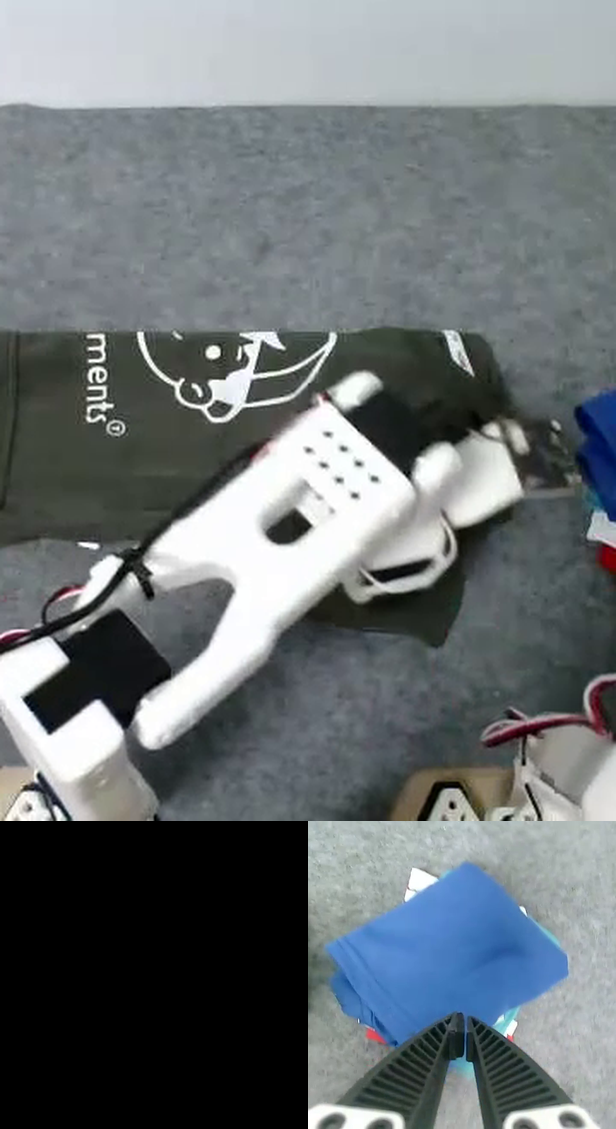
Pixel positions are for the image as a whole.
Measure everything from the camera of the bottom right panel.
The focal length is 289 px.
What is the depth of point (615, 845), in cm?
40.1
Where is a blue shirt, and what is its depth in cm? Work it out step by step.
Position in the image: (452, 955)
Opposite edges: (355, 1017), (525, 915)
Apparent size = √((525 - 355)² + (1017 - 915)²) = 198 px
Physical size ≈ 17.0 cm
Distance from the camera = focal length · physical size / apparent size = 289 · 17.0 / 198 = 24.8 cm
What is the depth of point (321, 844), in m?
0.296
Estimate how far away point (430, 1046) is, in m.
0.110
